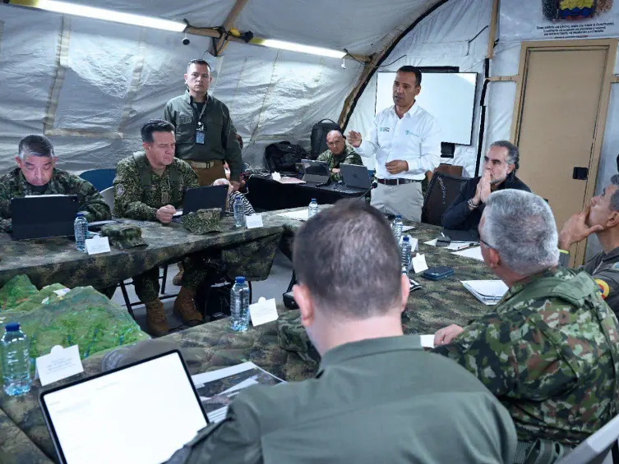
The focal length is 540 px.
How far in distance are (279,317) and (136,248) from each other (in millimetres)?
1306

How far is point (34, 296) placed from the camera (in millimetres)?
2044

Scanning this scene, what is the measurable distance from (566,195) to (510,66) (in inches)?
60.8

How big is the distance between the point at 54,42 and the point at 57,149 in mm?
1078

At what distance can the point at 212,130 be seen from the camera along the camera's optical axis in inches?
191

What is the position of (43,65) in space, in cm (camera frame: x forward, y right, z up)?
(451, -220, 138)

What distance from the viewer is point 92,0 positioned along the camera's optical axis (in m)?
4.28

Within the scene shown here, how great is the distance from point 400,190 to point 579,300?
9.91 feet

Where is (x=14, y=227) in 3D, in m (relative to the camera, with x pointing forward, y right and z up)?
(2.89, -1.57, 0.02)

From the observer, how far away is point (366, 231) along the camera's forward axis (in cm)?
90

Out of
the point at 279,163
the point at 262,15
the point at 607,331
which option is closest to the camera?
the point at 607,331

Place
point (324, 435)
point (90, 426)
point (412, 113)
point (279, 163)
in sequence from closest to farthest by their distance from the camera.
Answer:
point (324, 435) < point (90, 426) < point (412, 113) < point (279, 163)

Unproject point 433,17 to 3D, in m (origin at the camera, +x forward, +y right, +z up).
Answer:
(6.50, 1.49, 2.57)

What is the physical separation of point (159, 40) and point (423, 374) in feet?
16.3

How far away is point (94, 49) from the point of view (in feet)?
15.4

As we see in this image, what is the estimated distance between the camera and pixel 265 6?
5.23 meters

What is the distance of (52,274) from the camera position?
8.39 feet

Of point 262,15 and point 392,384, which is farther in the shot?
point 262,15

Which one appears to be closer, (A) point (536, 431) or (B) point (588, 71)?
(A) point (536, 431)

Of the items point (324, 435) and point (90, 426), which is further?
point (90, 426)

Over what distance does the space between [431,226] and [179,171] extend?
181cm

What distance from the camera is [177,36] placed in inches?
202

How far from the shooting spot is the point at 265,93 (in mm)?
6313
